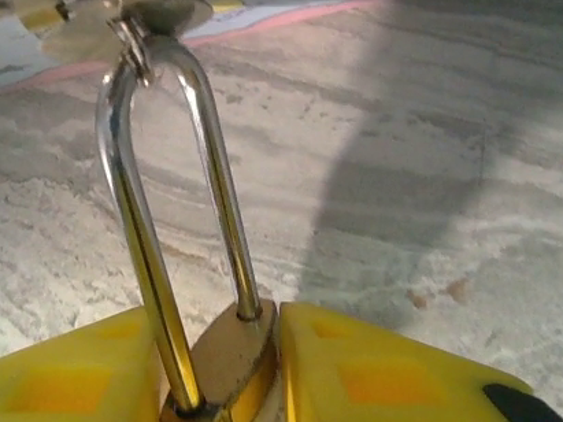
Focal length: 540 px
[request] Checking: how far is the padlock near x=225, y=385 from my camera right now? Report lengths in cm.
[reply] 8.3
